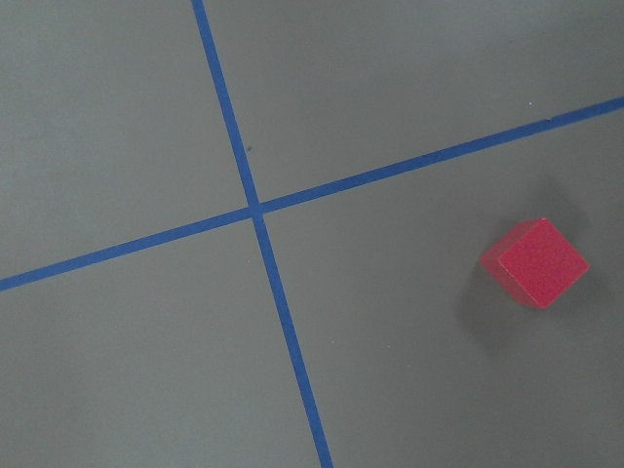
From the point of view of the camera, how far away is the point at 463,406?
38.7cm

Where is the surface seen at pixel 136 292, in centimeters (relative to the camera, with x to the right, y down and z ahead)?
(-15.8, 5.1, 40.8)

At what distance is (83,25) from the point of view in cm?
42.4

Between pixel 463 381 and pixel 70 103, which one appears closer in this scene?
pixel 463 381

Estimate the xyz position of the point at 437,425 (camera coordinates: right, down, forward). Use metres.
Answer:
(0.107, 0.163, 0.388)

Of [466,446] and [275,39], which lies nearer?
[466,446]

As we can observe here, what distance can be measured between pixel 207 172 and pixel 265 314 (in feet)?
0.455

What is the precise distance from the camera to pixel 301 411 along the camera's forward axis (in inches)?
15.53

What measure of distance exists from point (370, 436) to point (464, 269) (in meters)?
0.165

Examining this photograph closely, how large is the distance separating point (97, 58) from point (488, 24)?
360 mm

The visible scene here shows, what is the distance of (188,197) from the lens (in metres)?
0.410

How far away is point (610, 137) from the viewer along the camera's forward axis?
1.282ft

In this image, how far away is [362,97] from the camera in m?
0.406

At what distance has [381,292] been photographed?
1.298 ft

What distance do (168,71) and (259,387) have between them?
29.8 centimetres

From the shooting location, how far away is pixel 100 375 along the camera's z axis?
406 millimetres

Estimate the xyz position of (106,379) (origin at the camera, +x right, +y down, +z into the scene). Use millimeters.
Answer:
(-184, 129, 406)

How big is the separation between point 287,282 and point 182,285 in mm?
94

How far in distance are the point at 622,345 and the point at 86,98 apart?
1.718ft

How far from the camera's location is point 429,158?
0.399m

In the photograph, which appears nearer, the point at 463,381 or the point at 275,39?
the point at 463,381
